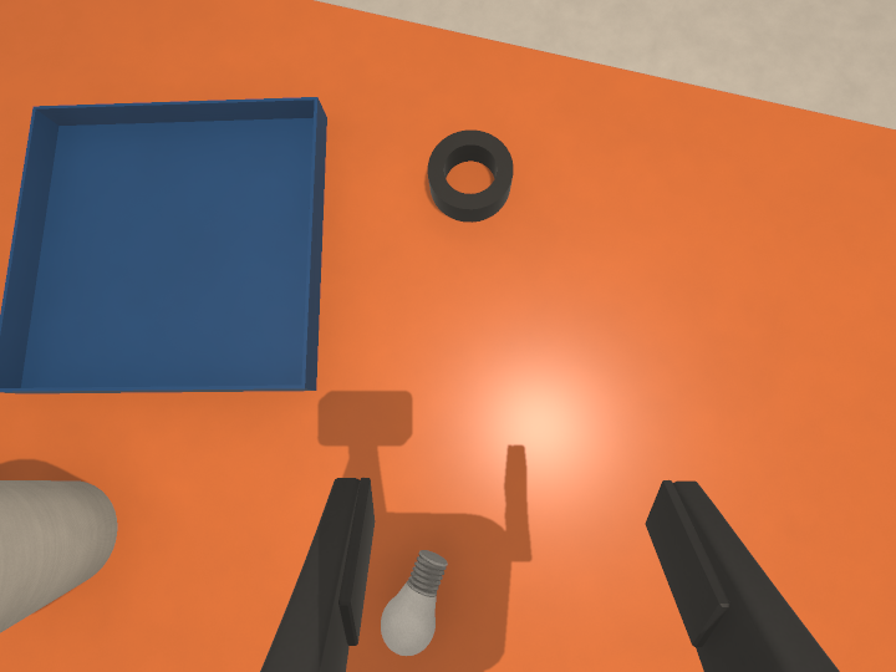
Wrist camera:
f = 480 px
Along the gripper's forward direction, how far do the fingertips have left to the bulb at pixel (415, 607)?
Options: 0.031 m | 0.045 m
0.045 m

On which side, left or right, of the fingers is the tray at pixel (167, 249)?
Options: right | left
left

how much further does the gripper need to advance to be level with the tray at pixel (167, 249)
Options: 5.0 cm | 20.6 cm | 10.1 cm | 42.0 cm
20.6 cm

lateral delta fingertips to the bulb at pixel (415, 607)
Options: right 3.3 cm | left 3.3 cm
left 3.3 cm

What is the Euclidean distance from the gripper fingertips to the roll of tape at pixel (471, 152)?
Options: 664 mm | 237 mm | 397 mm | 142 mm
237 mm

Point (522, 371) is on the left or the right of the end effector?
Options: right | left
right

